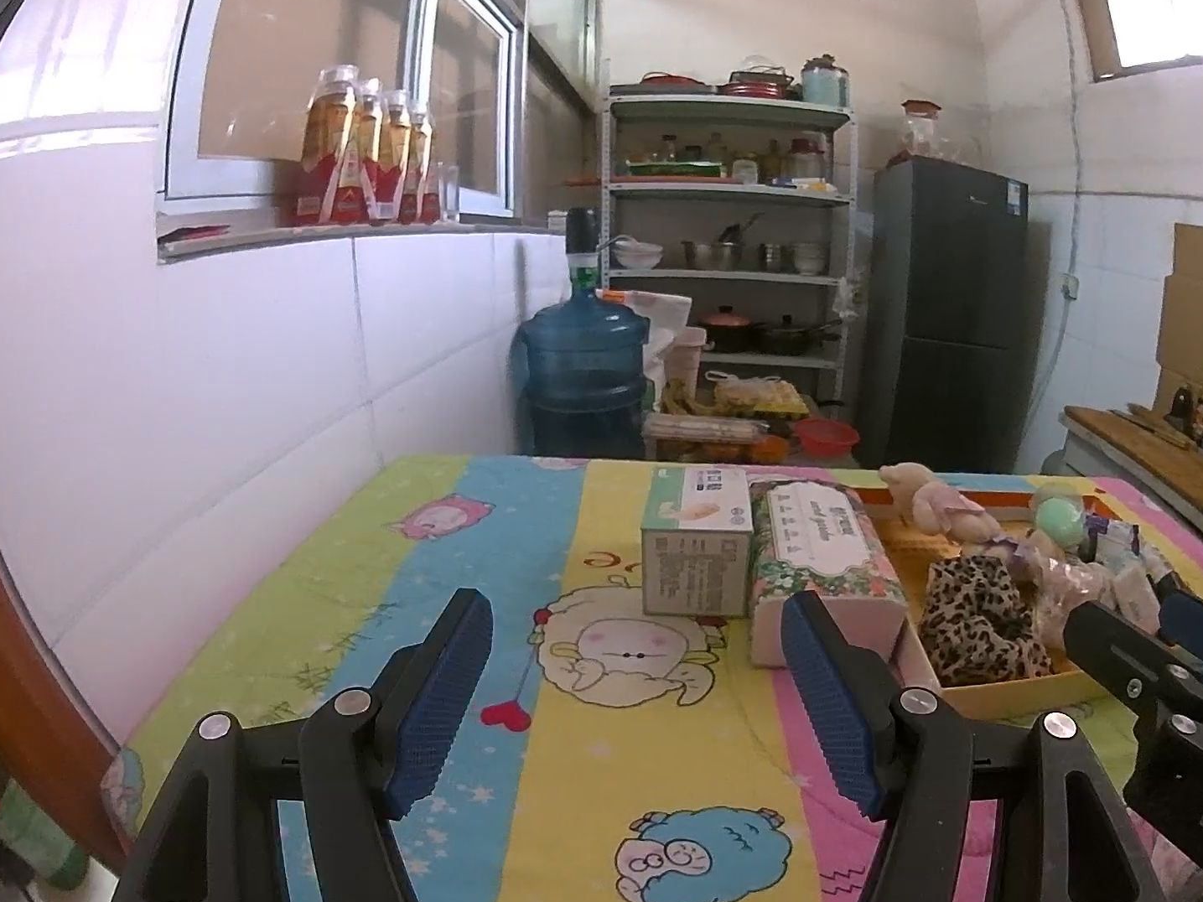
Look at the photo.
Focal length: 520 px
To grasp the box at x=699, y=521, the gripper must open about 0.062 metres.
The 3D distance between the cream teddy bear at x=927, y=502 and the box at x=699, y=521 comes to 0.183 metres.
